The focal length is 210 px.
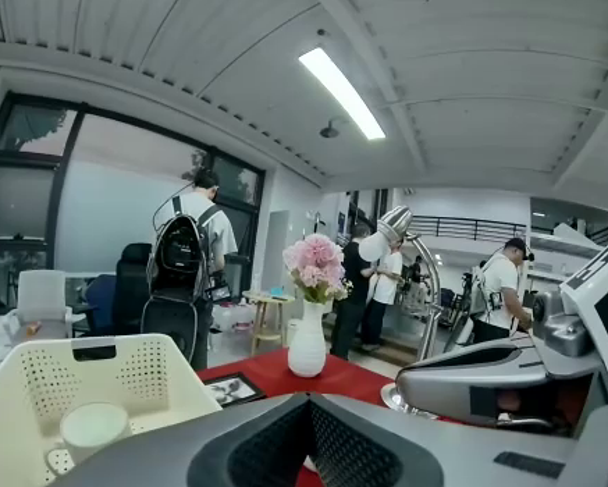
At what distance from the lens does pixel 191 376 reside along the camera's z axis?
0.200m

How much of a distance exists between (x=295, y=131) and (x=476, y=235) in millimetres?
6203

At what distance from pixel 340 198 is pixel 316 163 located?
119.9cm

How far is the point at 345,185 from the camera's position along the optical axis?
3814mm

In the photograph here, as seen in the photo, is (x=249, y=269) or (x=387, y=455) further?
(x=249, y=269)

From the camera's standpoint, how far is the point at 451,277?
575.0cm

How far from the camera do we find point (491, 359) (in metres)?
0.120

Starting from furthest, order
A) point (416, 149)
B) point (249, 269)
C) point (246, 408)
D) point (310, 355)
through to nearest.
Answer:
point (249, 269)
point (416, 149)
point (310, 355)
point (246, 408)

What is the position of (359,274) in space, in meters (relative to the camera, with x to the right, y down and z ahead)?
(0.541, 0.293, 1.994)

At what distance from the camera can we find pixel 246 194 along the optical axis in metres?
3.256

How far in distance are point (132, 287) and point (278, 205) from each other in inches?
91.28

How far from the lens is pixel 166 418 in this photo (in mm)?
242

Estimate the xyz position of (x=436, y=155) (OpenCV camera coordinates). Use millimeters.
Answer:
(1830, -1321, 2709)

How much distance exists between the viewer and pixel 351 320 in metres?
2.002

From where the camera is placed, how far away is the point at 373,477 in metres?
0.046

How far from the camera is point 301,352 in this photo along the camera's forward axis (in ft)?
1.570

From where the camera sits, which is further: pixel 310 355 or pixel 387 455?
pixel 310 355

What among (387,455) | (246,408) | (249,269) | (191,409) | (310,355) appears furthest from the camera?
(249,269)

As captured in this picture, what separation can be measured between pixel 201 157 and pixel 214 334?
7.528ft

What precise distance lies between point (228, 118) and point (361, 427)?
313.1 cm

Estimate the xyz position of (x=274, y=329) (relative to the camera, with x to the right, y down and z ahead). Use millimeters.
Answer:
(-386, 1100, 2558)

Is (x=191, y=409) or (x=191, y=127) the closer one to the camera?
(x=191, y=409)

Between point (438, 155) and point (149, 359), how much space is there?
3555 mm
